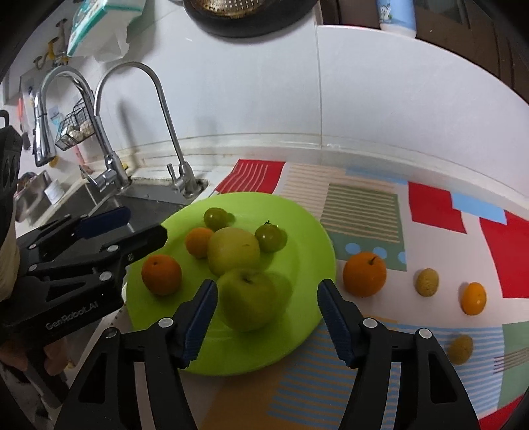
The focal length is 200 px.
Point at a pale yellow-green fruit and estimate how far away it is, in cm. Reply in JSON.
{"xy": [233, 251], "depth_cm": 16.6}
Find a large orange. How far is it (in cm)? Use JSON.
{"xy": [364, 274], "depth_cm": 15.1}
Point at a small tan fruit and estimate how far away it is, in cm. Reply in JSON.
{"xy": [427, 282], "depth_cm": 14.2}
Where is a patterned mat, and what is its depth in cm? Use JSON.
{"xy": [364, 212], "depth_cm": 24.5}
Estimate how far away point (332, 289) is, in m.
0.098
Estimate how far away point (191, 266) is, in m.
0.209
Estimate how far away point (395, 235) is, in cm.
21.1
